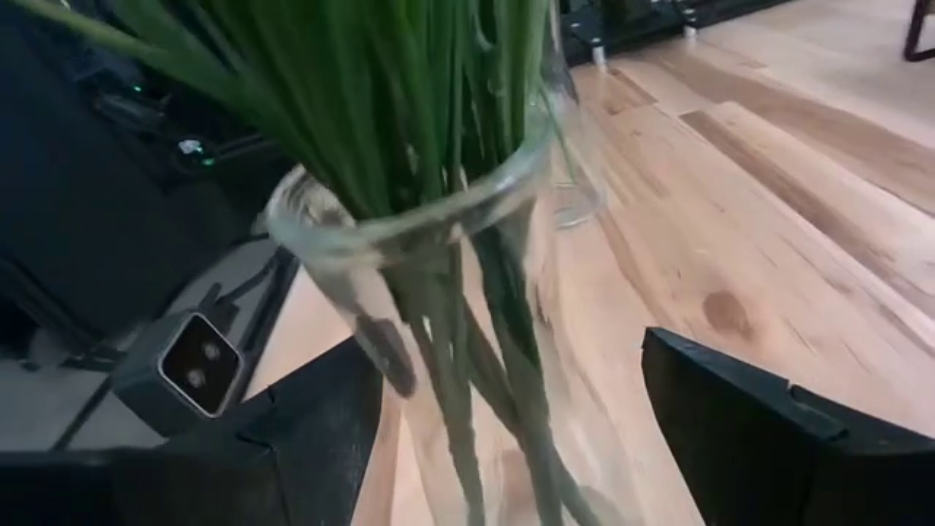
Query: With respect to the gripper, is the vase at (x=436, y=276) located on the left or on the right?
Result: left
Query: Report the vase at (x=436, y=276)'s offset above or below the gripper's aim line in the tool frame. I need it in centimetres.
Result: up by 3
